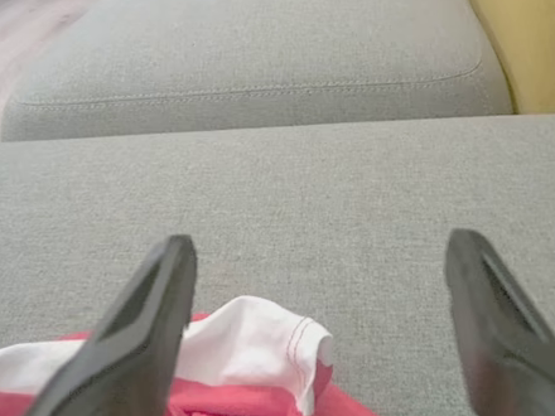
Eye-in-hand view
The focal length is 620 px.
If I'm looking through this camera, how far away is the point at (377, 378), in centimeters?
25.1cm.
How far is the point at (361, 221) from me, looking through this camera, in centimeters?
33.9cm.
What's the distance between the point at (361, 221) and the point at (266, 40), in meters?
0.391m.
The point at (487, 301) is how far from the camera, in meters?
0.088m.
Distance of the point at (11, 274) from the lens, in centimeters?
34.1cm.
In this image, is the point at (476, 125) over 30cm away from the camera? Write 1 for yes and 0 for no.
1
